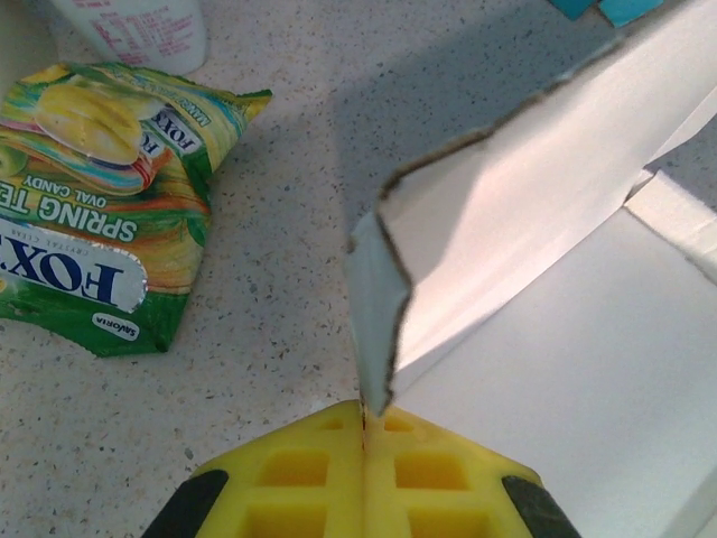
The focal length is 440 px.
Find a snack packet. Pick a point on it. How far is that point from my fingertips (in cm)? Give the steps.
Where the fingertips would meet: at (364, 428), depth ~ 9.3 cm
Snack packet: at (113, 148), depth ~ 20.8 cm
Ahead = object depth - fingertip depth = 20.8 - 9.3 = 11.5 cm
Right of the fingertips ~ -11.9 cm
Down from the fingertips ~ -9.2 cm
Distance = sqrt(ahead**2 + right**2 + down**2) = sqrt(11.5**2 + (-11.9)**2 + (-9.2)**2) = 18.9 cm
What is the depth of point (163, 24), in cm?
24.2
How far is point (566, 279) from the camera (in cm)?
23.7
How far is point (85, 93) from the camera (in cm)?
20.7
